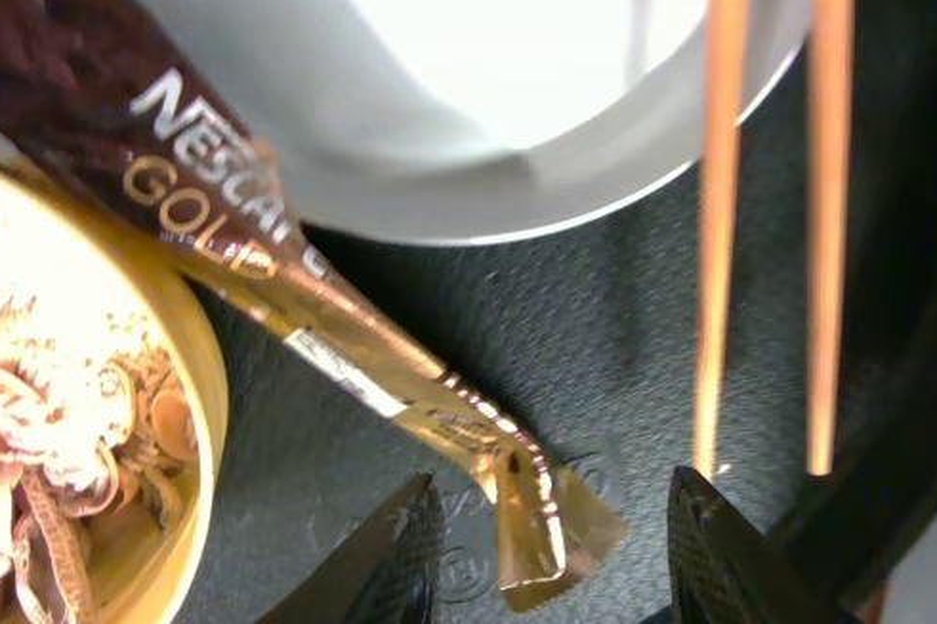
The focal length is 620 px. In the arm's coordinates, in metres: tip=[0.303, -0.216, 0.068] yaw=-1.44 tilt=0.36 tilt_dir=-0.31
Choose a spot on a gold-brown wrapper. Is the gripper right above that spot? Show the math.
Gold-brown wrapper: at (86, 107)
Going straight down, the gripper lands at: (513, 371)
Error right in the image ≈ -0.078 m
Error up in the image ≈ 0.061 m
Image right, in the arm's axes = (cos(yaw), sin(yaw)) = (cos(-1.44), sin(-1.44)) = (0.130, -0.991)
Image up, in the arm's axes = (-sin(yaw), cos(yaw)) = (0.991, 0.130)
Move = error right × image right + error up × image up = -0.078 × (0.130, -0.991) + 0.061 × (0.991, 0.130) = (0.050, 0.085) m
Target = tip + move = (0.303, -0.216) + (0.050, 0.085) = (0.353, -0.131) m
Length of the move = √(0.050² + 0.085²) = 0.099 m
Lined up (within 0.02 m)? 0.099 ≥ 0.02, so no
